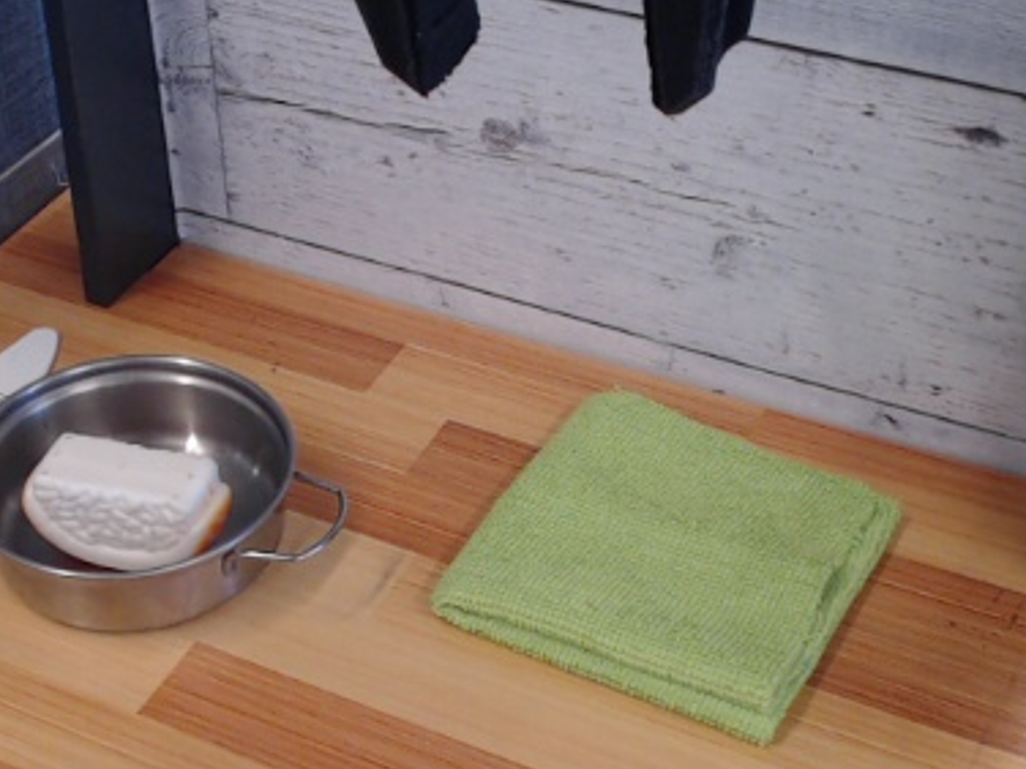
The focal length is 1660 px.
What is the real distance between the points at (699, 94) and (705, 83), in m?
0.002
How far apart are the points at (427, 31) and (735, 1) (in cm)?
6.1
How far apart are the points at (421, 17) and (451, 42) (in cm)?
1.4
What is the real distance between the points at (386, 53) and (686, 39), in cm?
6.4
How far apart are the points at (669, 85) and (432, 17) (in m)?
0.054
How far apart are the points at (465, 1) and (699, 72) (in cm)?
6.3
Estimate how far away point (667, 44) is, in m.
0.300
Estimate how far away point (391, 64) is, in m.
0.333
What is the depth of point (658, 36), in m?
0.300
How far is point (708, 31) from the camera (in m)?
0.296
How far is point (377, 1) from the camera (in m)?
0.321
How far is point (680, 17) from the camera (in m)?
0.294
